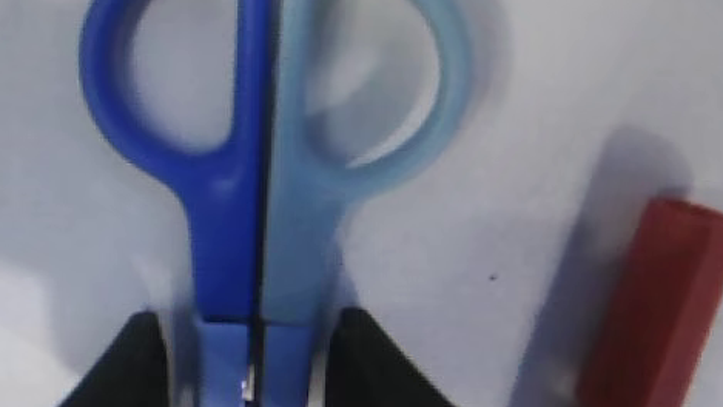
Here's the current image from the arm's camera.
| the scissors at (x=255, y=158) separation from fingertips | 3.2 centimetres. |
